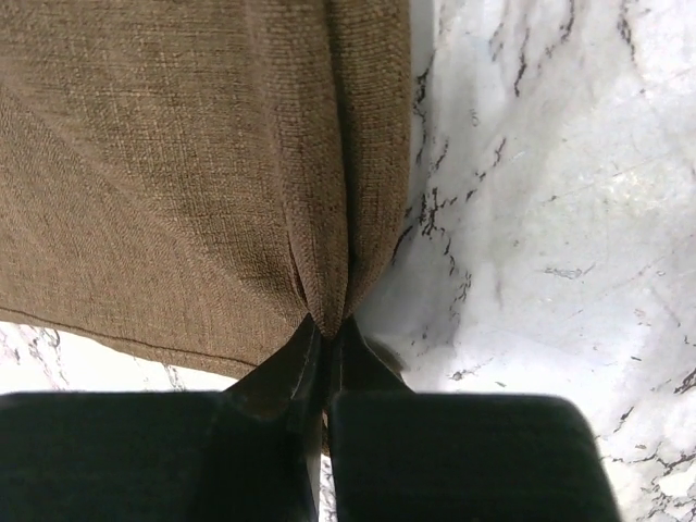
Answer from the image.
Operator: Between point (20, 331) and point (116, 125), which is at greater depth?
1. point (20, 331) 2. point (116, 125)
Robot: 1.
Operator: Depth reading at point (662, 210)?
1. 0.102m 2. 0.160m 3. 0.250m 4. 0.390m
Robot: 1.
Operator: What's the z-distance of point (461, 386) from the camera?
1. 0.279m 2. 0.154m
Robot: 2.
Operator: Quick one: depth of point (169, 270)?
1. 0.157m 2. 0.291m
Robot: 1.
Operator: Could you work out the distance between point (116, 125) and point (461, 386)?
1. 0.140m 2. 0.058m 3. 0.090m 4. 0.216m
Robot: 1.
Operator: Depth estimate for point (298, 294), please.
1. 0.083m 2. 0.138m
Robot: 2.
